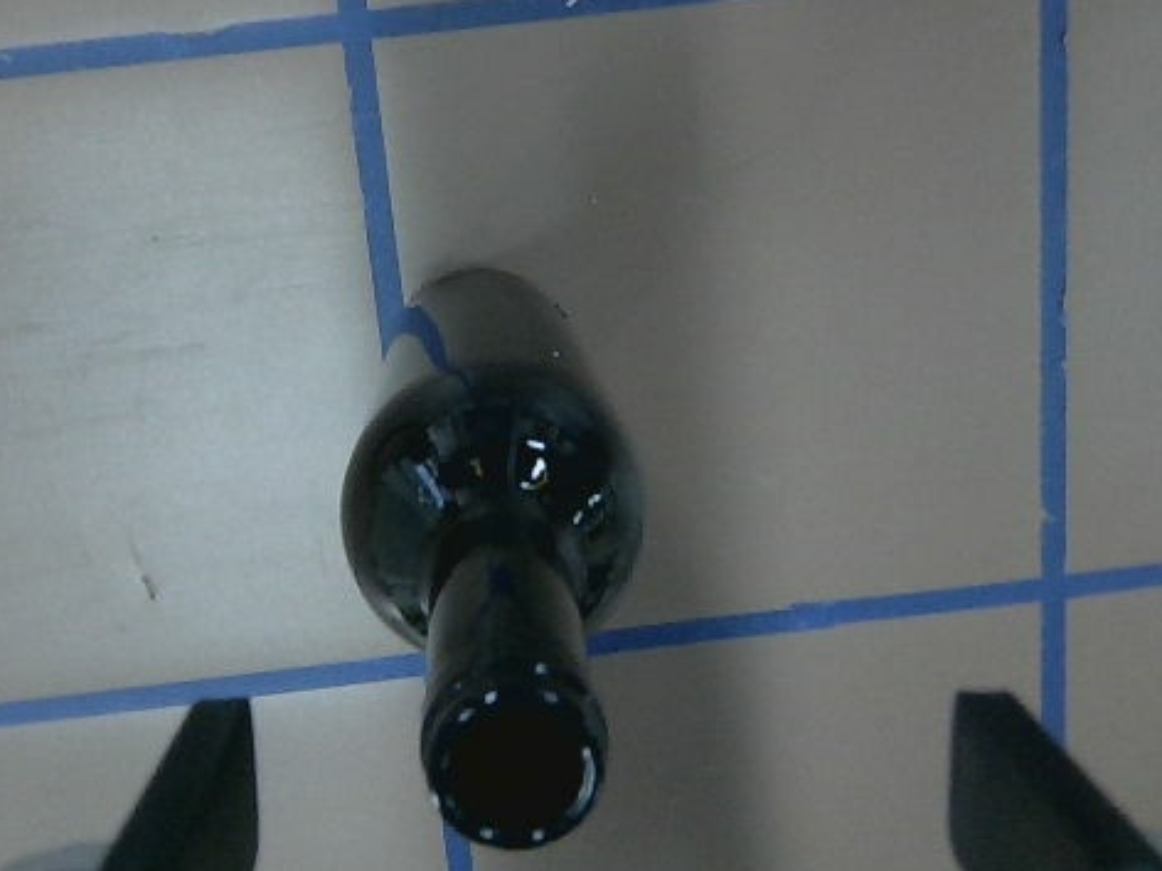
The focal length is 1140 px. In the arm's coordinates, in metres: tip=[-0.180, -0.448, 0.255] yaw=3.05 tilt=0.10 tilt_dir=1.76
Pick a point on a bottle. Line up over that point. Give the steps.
Bottle: pixel (491, 498)
Where the gripper would land: (580, 646)
Gap right in the image ~ -0.014 m
Gap up in the image ~ 0.002 m
Image right, in the arm's axes = (cos(yaw), sin(yaw)) = (cos(3.05), sin(3.05)) = (-0.996, 0.091)
Image up, in the arm's axes = (-sin(yaw), cos(yaw)) = (-0.091, -0.996)
Move = gap right * image right + gap up * image up = -0.014 * (-0.996, 0.091) + 0.002 * (-0.091, -0.996) = (0.014, -0.003) m
Target = tip + move = (-0.180, -0.448) + (0.014, -0.003) = (-0.166, -0.451) m
Distance to move = sqrt(0.014**2 + (-0.003)**2) = 0.014 m
Lined up before moving (within 0.02 m)? 0.014 < 0.02, so yes
